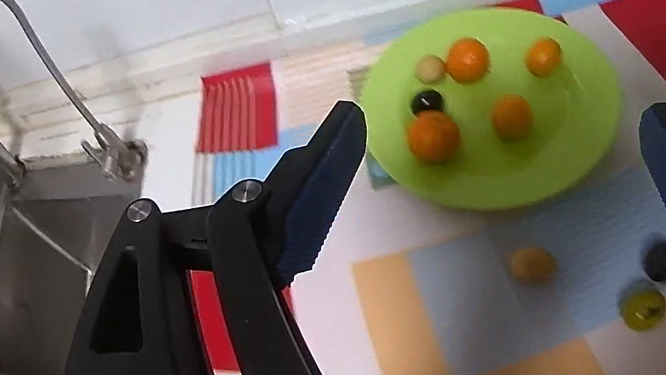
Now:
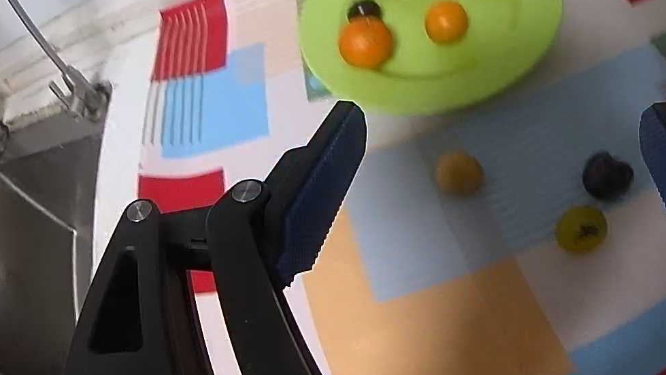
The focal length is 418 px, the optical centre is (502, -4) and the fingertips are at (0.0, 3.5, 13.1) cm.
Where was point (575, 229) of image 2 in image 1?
[640, 310]
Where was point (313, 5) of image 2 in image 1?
[372, 90]
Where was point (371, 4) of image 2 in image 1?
[434, 95]
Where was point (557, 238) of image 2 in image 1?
[623, 318]
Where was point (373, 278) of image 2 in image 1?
[451, 359]
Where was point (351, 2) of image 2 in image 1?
[413, 92]
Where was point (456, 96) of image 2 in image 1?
[525, 192]
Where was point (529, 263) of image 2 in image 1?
[597, 340]
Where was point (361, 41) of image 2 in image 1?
[428, 135]
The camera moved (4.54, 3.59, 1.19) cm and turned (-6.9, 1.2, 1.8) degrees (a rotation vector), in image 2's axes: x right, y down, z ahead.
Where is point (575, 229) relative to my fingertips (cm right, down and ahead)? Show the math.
Match in image 1: (640, 310)
Lens distortion: too large to triangulate
Depth by eye: about 19.3 cm
Right of the camera: about 3.9 cm
Down from the camera: about 12.2 cm
Offset = (right, down, depth) - fingertips = (3.9, 12.2, 19.3) - (0.0, 3.5, 13.1) = (3.9, 8.7, 6.2) cm
Is that point where the fingertips would close? no
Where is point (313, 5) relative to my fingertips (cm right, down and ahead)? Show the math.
Match in image 1: (372, 90)
Lens distortion: too large to triangulate
Depth by eye: about 33.4 cm
Right of the camera: about -16.2 cm
Down from the camera: about 0.7 cm
Offset = (right, down, depth) - fingertips = (-16.2, 0.7, 33.4) - (0.0, 3.5, 13.1) = (-16.2, -2.8, 20.3) cm
Is that point where the fingertips would close? no
